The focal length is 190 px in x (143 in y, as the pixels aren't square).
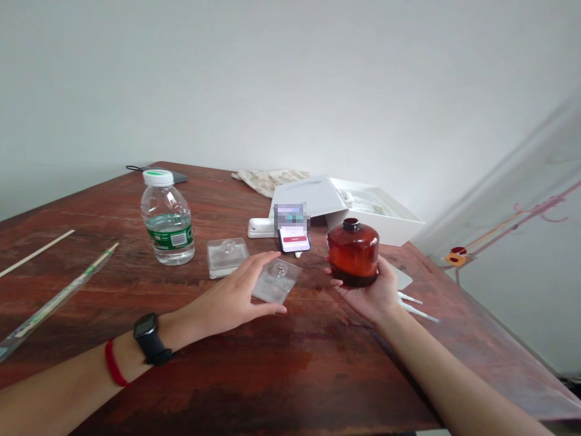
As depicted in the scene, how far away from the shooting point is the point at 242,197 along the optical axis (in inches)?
26.30

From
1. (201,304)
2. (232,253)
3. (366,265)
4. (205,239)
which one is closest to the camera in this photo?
(201,304)

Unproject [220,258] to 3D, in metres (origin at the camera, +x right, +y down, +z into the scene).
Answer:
(-0.122, 0.093, 0.328)

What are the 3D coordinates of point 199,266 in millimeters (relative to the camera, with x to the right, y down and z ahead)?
(-172, 123, 354)

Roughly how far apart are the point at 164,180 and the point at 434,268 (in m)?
0.655

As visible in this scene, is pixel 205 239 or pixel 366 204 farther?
pixel 366 204

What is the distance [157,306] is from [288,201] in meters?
0.420

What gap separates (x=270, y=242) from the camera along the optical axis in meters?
0.457

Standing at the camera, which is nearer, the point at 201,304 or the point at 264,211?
the point at 201,304

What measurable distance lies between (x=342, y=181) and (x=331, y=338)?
629 millimetres

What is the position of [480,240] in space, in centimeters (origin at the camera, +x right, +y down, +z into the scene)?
(106.3, 16.4, 107.8)

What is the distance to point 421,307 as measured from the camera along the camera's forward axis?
14.77 inches

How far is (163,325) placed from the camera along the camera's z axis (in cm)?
20.1

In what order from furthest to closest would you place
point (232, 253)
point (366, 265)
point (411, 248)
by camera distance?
point (411, 248) > point (232, 253) > point (366, 265)

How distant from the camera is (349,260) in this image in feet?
0.921

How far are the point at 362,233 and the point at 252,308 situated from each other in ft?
0.667

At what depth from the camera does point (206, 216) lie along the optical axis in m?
0.516

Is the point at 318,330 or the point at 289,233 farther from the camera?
the point at 289,233

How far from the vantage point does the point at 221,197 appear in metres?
0.637

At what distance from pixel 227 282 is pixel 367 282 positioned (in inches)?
8.40

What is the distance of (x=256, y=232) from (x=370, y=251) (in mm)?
262

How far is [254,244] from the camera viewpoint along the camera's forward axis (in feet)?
1.463

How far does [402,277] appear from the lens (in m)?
0.411
